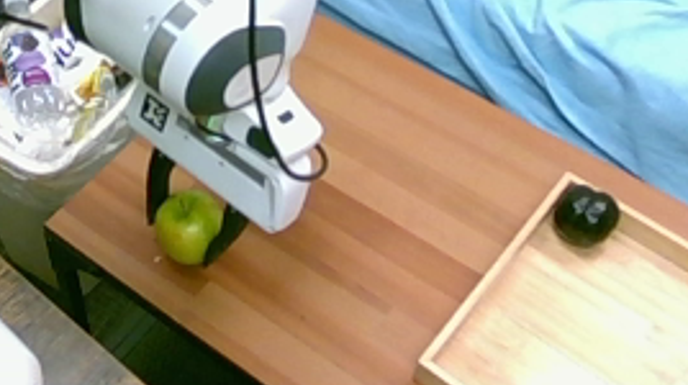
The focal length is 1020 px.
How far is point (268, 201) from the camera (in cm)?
93.8
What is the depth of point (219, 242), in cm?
100.3
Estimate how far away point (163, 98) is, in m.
0.995
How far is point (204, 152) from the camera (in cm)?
97.5
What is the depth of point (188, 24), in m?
0.804
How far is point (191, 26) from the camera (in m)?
0.803
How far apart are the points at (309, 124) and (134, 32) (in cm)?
20.6
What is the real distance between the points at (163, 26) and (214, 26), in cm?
4.2
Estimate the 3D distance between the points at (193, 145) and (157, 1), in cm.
20.9
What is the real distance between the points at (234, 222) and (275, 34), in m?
0.234
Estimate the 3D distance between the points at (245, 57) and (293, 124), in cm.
14.4
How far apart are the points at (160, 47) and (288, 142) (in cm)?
16.6
